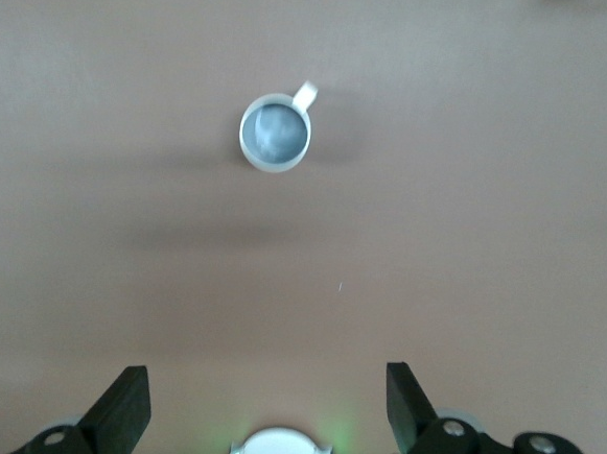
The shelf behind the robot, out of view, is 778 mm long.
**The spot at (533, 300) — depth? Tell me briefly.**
About 624 mm.

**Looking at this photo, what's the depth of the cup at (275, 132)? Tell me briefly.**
Around 550 mm.

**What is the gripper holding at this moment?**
Nothing

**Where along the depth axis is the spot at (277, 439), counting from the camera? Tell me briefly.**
The depth is 693 mm.

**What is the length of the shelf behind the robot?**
778 mm

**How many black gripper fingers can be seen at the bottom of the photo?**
There are two black gripper fingers.

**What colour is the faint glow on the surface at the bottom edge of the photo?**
Green

